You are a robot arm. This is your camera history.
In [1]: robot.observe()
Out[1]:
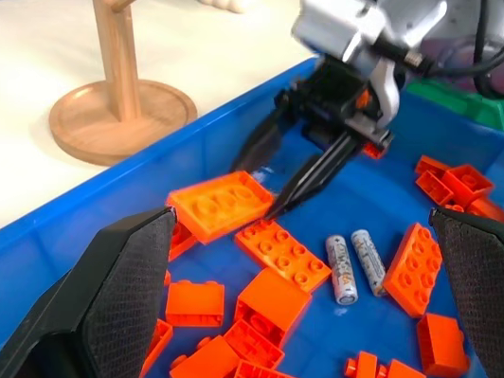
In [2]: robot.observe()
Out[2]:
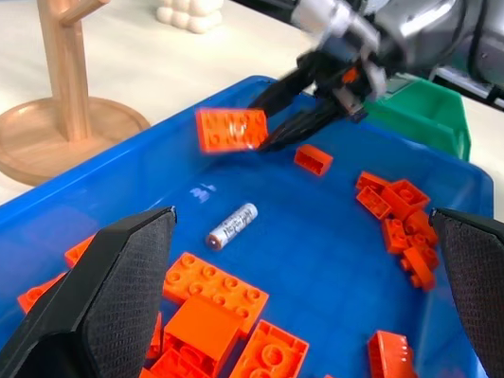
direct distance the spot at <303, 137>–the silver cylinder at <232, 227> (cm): 9.9
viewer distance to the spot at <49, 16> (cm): 25.5
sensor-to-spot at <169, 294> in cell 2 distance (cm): 21.6
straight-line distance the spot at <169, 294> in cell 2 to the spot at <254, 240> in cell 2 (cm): 7.7
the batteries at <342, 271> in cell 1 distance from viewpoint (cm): 22.9
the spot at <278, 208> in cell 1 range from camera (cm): 23.7
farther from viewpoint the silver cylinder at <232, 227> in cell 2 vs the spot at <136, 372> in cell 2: silver cylinder at <232, 227> in cell 2
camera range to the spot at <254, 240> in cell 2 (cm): 26.9
